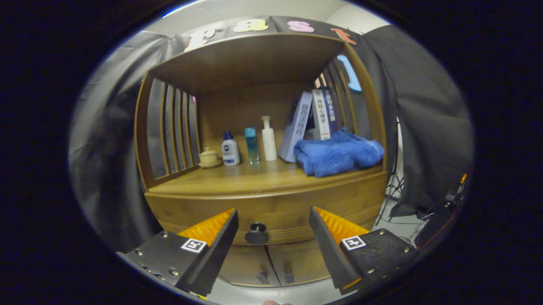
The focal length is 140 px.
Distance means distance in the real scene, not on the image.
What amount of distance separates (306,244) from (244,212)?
0.157 m

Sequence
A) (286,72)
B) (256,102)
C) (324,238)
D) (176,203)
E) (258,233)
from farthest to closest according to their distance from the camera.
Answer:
(256,102) > (286,72) > (176,203) > (258,233) > (324,238)

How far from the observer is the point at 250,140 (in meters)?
0.493

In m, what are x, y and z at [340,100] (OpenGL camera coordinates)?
(0.197, 0.202, -0.353)

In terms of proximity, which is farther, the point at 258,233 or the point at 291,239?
the point at 291,239

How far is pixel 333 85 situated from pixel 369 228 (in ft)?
1.604

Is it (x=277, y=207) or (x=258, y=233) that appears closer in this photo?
(x=258, y=233)

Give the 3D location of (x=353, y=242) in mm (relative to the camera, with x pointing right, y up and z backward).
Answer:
(51, -64, -63)

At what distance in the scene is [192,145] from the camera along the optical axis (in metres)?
0.494

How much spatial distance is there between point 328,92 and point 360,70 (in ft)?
0.585

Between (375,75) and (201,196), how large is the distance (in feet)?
3.796

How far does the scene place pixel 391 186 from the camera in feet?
2.681

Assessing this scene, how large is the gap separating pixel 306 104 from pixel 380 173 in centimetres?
30.4

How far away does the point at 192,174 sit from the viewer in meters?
0.390

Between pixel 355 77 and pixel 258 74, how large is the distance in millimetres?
595

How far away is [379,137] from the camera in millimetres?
226

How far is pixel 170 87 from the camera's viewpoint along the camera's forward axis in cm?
31.5

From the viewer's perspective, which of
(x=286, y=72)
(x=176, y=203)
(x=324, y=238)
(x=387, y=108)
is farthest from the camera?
(x=387, y=108)

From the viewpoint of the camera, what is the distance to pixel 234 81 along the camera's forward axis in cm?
46.1

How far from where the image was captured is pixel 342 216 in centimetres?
23.0

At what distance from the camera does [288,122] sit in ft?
1.712

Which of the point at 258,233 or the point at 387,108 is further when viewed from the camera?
the point at 387,108

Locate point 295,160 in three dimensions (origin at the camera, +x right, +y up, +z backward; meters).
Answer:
(0.060, -0.007, -0.406)
